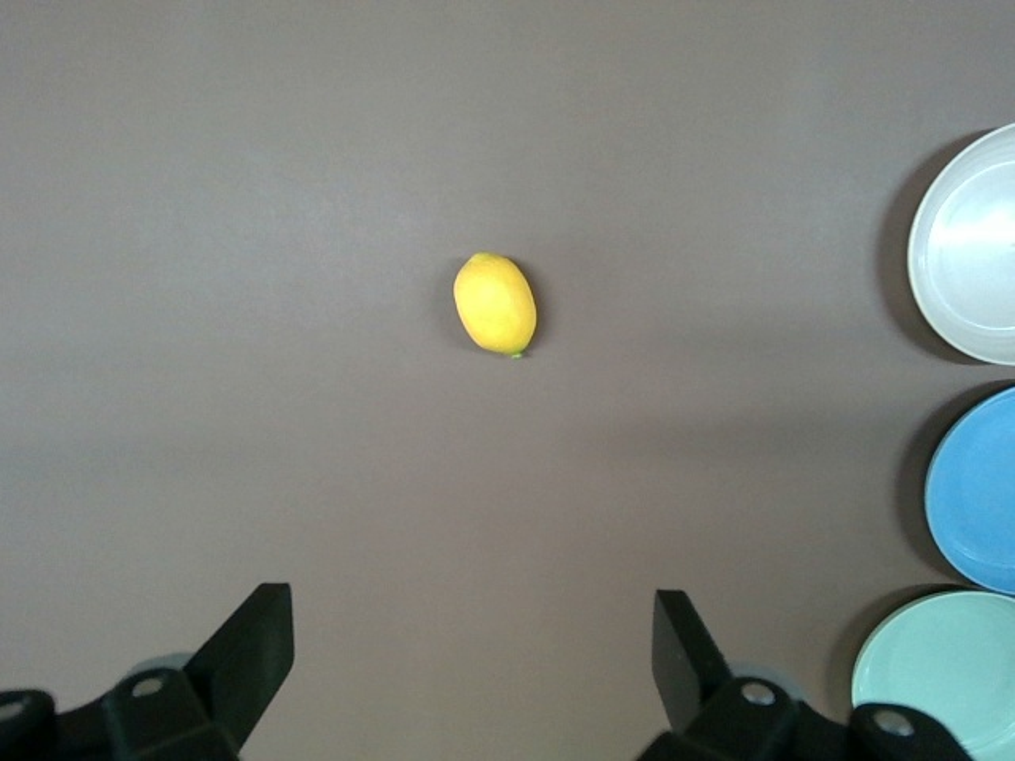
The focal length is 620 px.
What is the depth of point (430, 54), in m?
0.52
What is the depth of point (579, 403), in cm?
56.2
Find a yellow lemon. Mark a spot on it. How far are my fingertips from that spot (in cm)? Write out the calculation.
Where the fingertips would meet: at (473, 619), depth ≈ 16.4 cm
Yellow lemon: at (495, 306), depth ≈ 49.0 cm
Ahead = object depth - fingertip depth = 49.0 - 16.4 = 32.6 cm
Right of the fingertips ≈ -0.3 cm
Down from the fingertips ≈ -12.6 cm
Distance = √(ahead² + right² + down²) = √(32.6² + (-0.3)² + (-12.6)²) = 35.0 cm
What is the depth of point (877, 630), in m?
0.57
